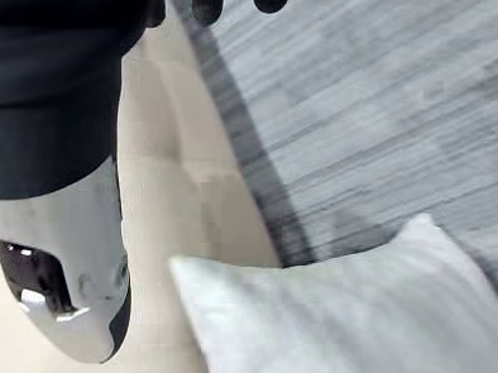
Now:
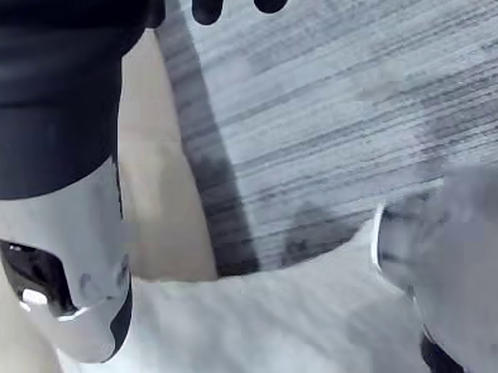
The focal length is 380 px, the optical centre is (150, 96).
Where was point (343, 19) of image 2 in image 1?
[362, 52]
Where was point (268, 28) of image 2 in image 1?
[301, 64]
